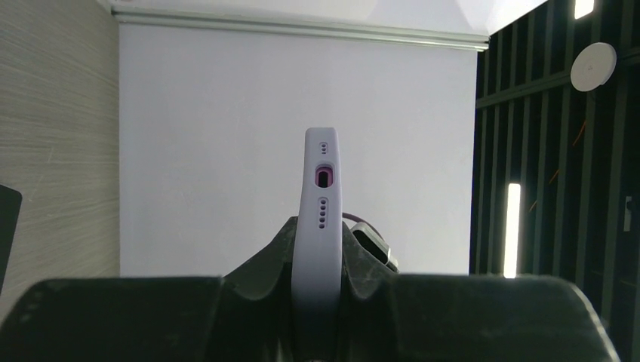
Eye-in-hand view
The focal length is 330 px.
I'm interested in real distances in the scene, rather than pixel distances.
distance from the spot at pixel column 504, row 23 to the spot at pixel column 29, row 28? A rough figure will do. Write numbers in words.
Thirty-eight inches

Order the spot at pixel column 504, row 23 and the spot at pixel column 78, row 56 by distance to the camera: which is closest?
The spot at pixel column 78, row 56

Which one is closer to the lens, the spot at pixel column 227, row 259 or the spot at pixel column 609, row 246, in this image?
The spot at pixel column 227, row 259

